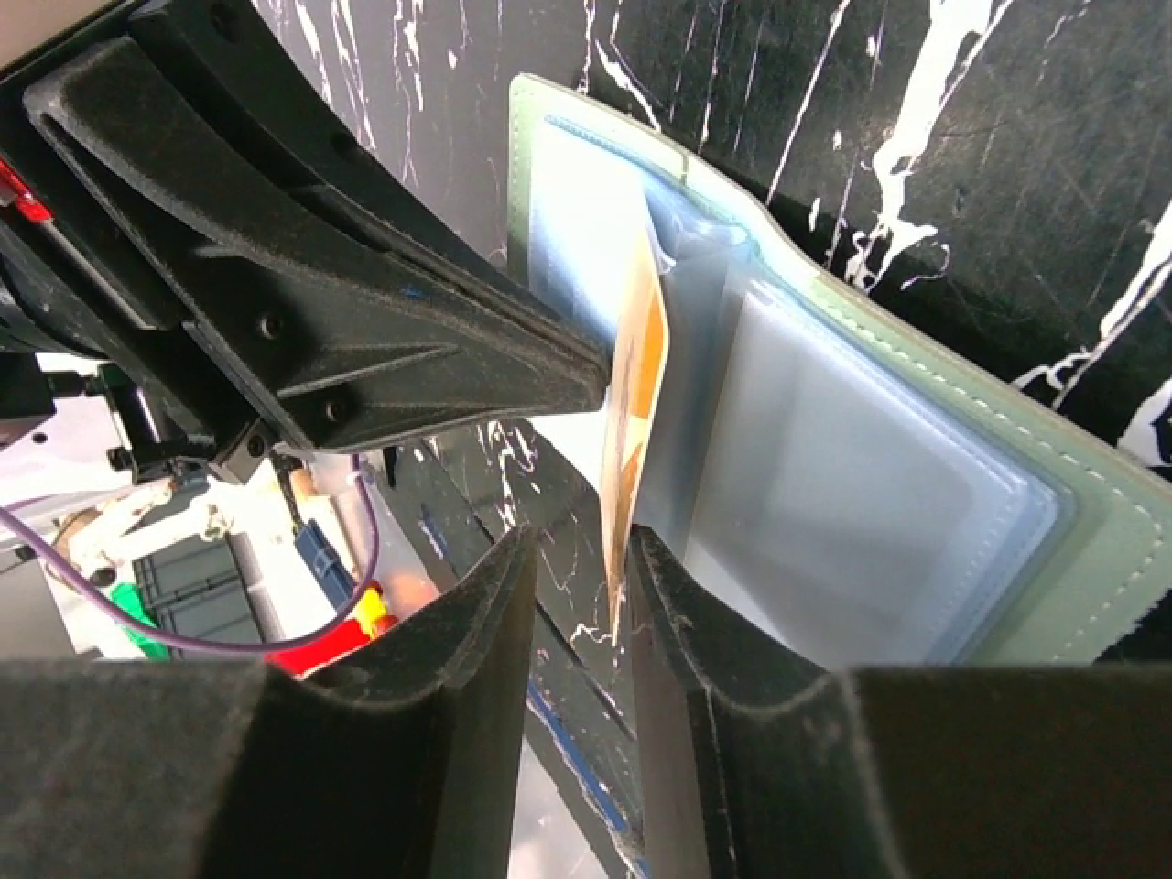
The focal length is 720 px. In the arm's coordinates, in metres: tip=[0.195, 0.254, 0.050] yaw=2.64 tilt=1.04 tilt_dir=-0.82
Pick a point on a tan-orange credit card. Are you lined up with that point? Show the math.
Tan-orange credit card: pixel (641, 343)
Where the gripper would land if lowered straight down: (668, 505)
Gap right in the image ≈ -0.009 m
Gap up in the image ≈ 0.037 m
Image right, in the arm's axes = (cos(yaw), sin(yaw)) = (cos(2.64), sin(2.64)) = (-0.877, 0.481)
Image up, in the arm's axes = (-sin(yaw), cos(yaw)) = (-0.481, -0.877)
Move = gap right × image right + gap up × image up = -0.009 × (-0.877, 0.481) + 0.037 × (-0.481, -0.877) = (-0.010, -0.037) m
New position = tip + move = (0.195, 0.254) + (-0.010, -0.037) = (0.185, 0.217) m
Length of the move = √((-0.010)² + (-0.037)²) = 0.038 m
Lined up (within 0.02 m)? 0.038 ≥ 0.02, so no
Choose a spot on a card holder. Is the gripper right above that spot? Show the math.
Card holder: pixel (868, 495)
Where the gripper would land if lowered straight down: (668, 505)
Gap right in the image ≈ 0.044 m
Gap up in the image ≈ 0.031 m
Image right, in the arm's axes = (cos(yaw), sin(yaw)) = (cos(2.64), sin(2.64)) = (-0.877, 0.481)
Image up, in the arm's axes = (-sin(yaw), cos(yaw)) = (-0.481, -0.877)
Move = gap right × image right + gap up × image up = 0.044 × (-0.877, 0.481) + 0.031 × (-0.481, -0.877) = (-0.053, -0.006) m
New position = tip + move = (0.195, 0.254) + (-0.053, -0.006) = (0.142, 0.248) m
Length of the move = √((-0.053)² + (-0.006)²) = 0.053 m
Lined up (within 0.02 m)? 0.053 ≥ 0.02, so no
